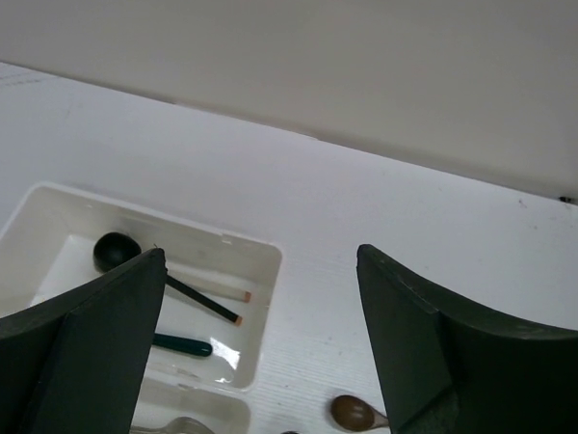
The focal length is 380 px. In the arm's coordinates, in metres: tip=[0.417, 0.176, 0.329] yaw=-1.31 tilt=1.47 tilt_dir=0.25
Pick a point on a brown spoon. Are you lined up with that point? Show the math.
Brown spoon: at (353, 414)
Going straight down, the gripper lands at: (233, 383)
Gap right in the image ≈ 0.121 m
Gap up in the image ≈ -0.028 m
Image right, in the arm's axes = (cos(yaw), sin(yaw)) = (cos(-1.31), sin(-1.31)) = (0.258, -0.966)
Image up, in the arm's axes = (-sin(yaw), cos(yaw)) = (0.966, 0.258)
Move = gap right × image right + gap up × image up = 0.121 × (0.258, -0.966) + (-0.028) × (0.966, 0.258) = (0.004, -0.124) m
Target = tip + move = (0.417, 0.176) + (0.004, -0.124) = (0.421, 0.052) m
Length of the move = √(0.004² + (-0.124)²) = 0.124 m
Lined up (within 0.02 m)? 0.124 ≥ 0.02, so no
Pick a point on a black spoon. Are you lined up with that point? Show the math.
Black spoon: at (115, 248)
Going straight down, the gripper lands at: (233, 383)
Gap right in the image ≈ -0.134 m
Gap up in the image ≈ 0.123 m
Image right, in the arm's axes = (cos(yaw), sin(yaw)) = (cos(-1.31), sin(-1.31)) = (0.258, -0.966)
Image up, in the arm's axes = (-sin(yaw), cos(yaw)) = (0.966, 0.258)
Move = gap right × image right + gap up × image up = -0.134 × (0.258, -0.966) + 0.123 × (0.966, 0.258) = (0.084, 0.161) m
Target = tip + move = (0.417, 0.176) + (0.084, 0.161) = (0.501, 0.337) m
Length of the move = √(0.084² + 0.161²) = 0.182 m
Lined up (within 0.02 m)? 0.182 ≥ 0.02, so no
